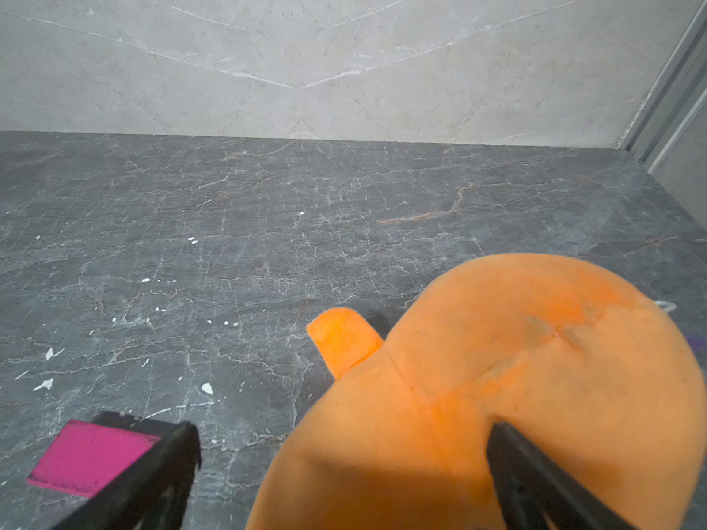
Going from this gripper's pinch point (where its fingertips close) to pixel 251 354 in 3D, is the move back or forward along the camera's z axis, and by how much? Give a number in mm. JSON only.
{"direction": "forward", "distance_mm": 110}

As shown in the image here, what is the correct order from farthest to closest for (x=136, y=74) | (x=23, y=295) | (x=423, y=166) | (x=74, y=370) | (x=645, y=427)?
(x=136, y=74) > (x=423, y=166) > (x=23, y=295) > (x=74, y=370) > (x=645, y=427)

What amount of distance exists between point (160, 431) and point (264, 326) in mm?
82

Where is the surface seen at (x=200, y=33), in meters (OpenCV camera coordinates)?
(-0.189, -0.268, 0.366)

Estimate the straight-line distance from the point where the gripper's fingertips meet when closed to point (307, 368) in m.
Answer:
0.107

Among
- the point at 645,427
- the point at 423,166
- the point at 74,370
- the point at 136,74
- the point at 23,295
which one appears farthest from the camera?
the point at 136,74

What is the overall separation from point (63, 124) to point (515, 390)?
2.120 ft

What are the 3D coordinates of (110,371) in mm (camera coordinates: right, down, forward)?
(-164, 67, 199)

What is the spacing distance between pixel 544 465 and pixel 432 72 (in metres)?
0.401

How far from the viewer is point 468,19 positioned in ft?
1.105

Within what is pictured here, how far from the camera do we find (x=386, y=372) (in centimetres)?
10.8

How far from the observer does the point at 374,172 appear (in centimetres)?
36.5

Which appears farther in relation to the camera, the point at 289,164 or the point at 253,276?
the point at 289,164

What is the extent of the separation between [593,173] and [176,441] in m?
0.449

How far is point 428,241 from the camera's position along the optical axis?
0.276 metres

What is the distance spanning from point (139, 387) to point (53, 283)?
0.145 m

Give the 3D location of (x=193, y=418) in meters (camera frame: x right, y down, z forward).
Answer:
(-0.096, 0.086, 0.178)

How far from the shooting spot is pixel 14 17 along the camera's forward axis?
14.56 inches

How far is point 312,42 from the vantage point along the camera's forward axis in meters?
0.362

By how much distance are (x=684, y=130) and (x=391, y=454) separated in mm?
477

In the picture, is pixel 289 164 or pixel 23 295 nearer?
pixel 23 295

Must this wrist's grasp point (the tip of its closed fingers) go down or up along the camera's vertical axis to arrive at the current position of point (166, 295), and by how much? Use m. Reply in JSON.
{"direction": "up", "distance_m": 0.028}

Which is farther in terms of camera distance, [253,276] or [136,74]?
[136,74]

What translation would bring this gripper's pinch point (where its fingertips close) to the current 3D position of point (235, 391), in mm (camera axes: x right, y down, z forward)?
(-75, 24, 94)

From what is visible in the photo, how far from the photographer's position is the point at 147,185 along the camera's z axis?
356mm

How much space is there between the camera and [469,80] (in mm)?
368

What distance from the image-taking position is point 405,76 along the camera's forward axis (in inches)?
14.68
